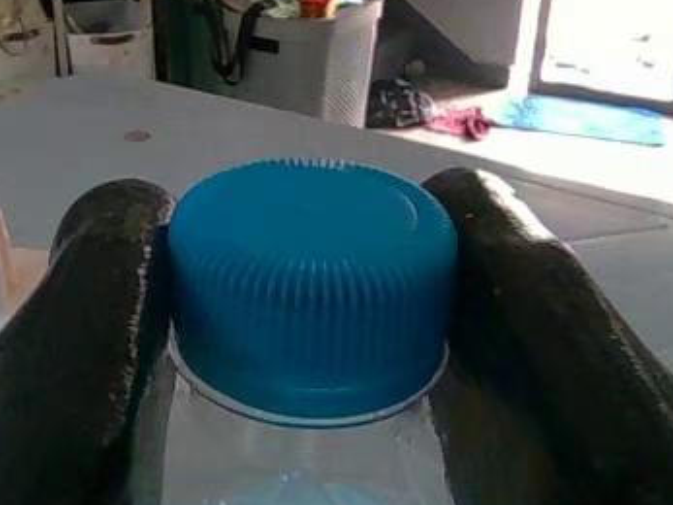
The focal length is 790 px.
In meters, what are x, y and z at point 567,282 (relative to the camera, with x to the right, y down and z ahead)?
(0.021, 0.003, 0.076)

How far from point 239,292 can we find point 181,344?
0.43 inches

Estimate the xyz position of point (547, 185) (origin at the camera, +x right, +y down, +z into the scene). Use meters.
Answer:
(0.149, -0.049, 0.579)

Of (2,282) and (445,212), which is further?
(2,282)

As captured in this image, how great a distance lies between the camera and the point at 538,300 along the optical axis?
0.074 m

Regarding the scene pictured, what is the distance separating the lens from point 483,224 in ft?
0.278

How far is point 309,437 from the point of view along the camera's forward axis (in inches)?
3.19

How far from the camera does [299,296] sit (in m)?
0.073

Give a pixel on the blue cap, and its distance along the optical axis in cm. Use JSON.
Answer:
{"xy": [311, 280], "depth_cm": 7.3}

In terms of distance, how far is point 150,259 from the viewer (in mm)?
76

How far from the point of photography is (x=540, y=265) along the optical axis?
7.8 cm

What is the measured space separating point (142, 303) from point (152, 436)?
0.038ft

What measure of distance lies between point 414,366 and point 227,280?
0.020 m

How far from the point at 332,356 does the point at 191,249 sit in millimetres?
17

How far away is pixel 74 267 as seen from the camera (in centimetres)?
7.3

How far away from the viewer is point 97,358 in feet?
0.206
